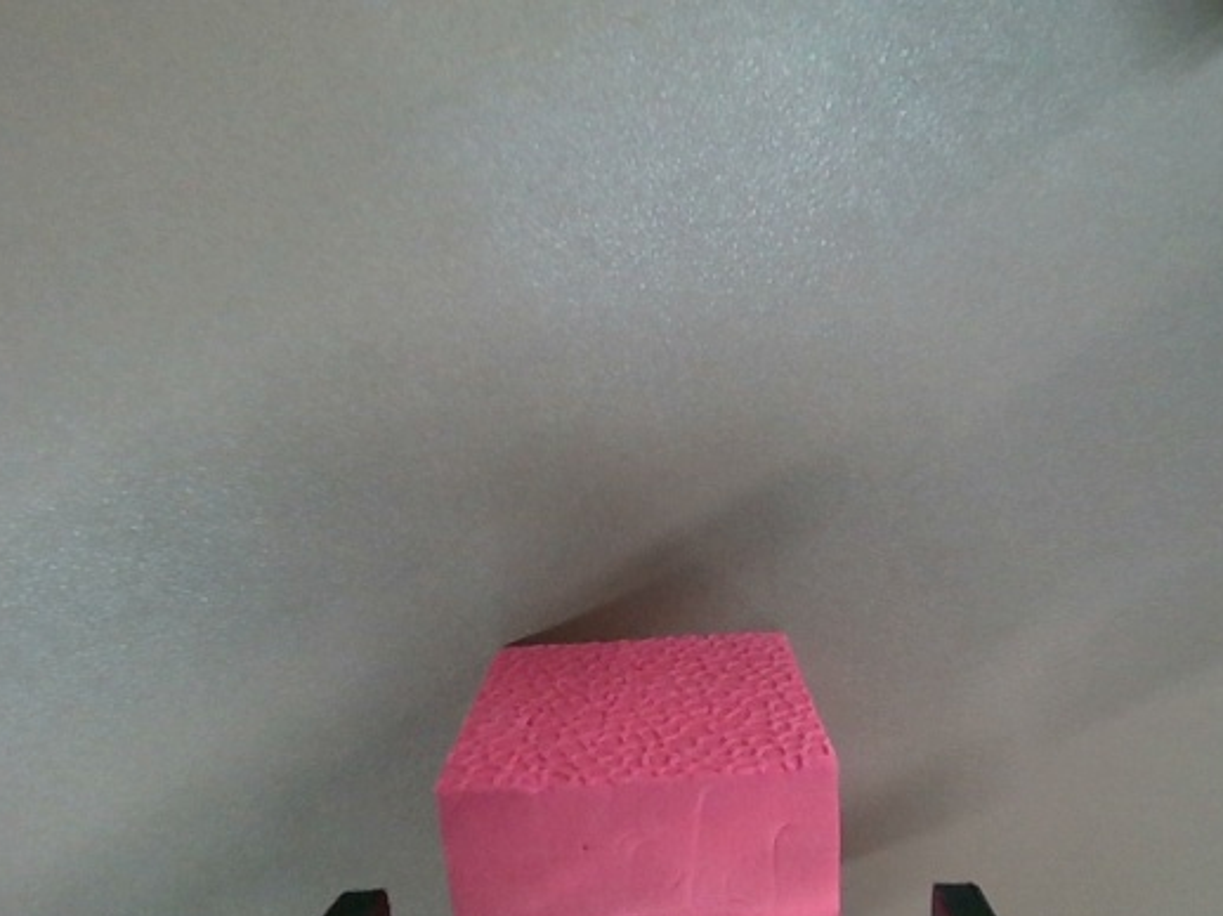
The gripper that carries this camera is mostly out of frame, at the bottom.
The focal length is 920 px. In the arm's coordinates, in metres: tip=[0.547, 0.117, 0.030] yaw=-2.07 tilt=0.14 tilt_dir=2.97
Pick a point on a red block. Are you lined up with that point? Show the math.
Red block: at (645, 898)
Where the gripper would land: (663, 903)
Error right in the image ~ -0.002 m
Error up in the image ~ 0.015 m
Image right, in the arm's axes = (cos(yaw), sin(yaw)) = (cos(-2.07), sin(-2.07)) = (-0.479, -0.878)
Image up, in the arm's axes = (-sin(yaw), cos(yaw)) = (0.878, -0.479)
Move = error right * image right + error up * image up = -0.002 * (-0.479, -0.878) + 0.015 * (0.878, -0.479) = (0.014, -0.005) m
Target = tip + move = (0.547, 0.117) + (0.014, -0.005) = (0.561, 0.112) m
Length of the move = sqrt(0.014**2 + (-0.005)**2) = 0.015 m
Lined up (within 0.02 m)? 0.015 < 0.02, so yes
